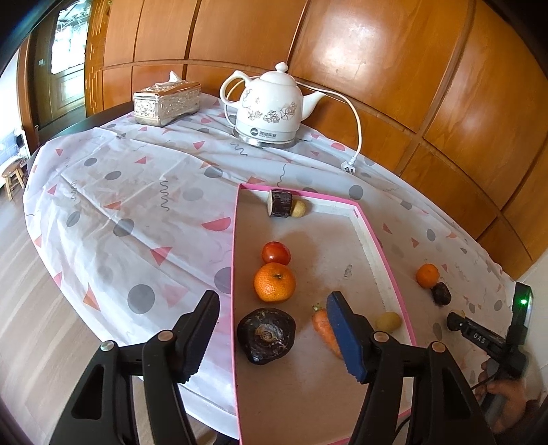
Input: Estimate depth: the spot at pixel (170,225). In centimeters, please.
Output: It's roughly 23.6 cm from the lens.
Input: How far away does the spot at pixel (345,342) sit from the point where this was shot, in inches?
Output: It's about 3.2 in away.
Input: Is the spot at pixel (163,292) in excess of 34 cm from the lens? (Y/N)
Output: N
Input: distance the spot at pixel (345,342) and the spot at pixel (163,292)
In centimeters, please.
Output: My estimate is 17.1 cm.
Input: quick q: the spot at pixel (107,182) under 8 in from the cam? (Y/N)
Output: N
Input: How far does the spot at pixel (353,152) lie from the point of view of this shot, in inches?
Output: That's 19.0 in.
